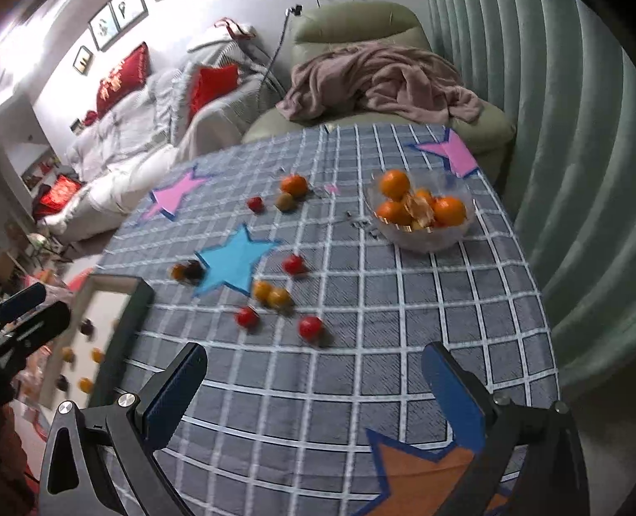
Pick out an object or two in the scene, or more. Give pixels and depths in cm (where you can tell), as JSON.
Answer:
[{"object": "green armchair", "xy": [361, 25]}, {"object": "pale tray", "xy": [124, 313], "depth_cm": 26.0}, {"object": "dark fruit", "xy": [192, 271], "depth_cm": 30.6}, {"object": "clear bowl", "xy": [424, 234]}, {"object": "blue star", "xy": [232, 262], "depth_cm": 31.7}]

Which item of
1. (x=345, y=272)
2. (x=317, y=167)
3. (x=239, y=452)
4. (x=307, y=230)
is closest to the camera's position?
(x=239, y=452)

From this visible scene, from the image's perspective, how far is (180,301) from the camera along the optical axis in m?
0.293

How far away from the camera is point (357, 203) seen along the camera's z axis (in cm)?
34.1

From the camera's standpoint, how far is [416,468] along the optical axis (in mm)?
134

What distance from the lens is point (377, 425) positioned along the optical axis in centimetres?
16.6

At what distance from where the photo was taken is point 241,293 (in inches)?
11.07

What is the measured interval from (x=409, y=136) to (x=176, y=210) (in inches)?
19.37

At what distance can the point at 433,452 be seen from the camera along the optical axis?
139mm

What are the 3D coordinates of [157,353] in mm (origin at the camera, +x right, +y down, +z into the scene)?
(-192, 111, 246)

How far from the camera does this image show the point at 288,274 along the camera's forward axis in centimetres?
28.3

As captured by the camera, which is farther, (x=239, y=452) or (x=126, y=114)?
(x=126, y=114)

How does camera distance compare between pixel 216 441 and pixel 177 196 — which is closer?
pixel 216 441

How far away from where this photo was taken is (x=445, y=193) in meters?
0.278

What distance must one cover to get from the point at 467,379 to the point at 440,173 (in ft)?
0.901

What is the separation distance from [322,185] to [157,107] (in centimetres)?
175.5

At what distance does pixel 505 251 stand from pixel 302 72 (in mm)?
880

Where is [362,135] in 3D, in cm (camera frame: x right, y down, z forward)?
(9.2, -25.4, 48.1)
